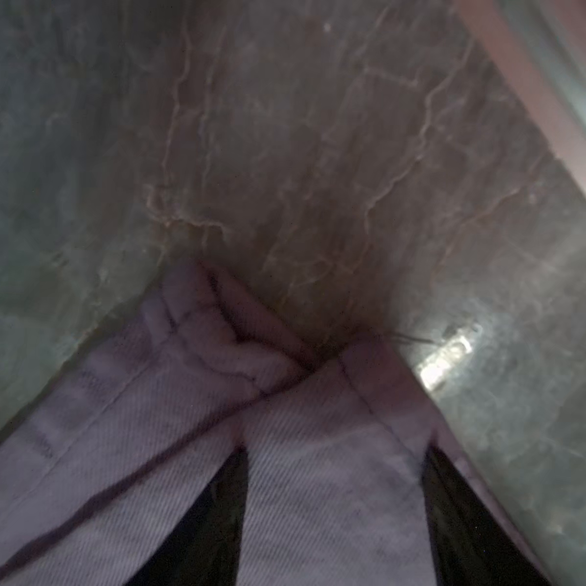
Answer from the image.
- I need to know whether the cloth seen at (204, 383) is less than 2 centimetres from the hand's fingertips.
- no
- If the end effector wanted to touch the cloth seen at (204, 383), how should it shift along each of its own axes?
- left by 3.5 centimetres, up by 2.1 centimetres, forward by 1.1 centimetres
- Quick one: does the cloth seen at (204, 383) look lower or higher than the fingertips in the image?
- higher
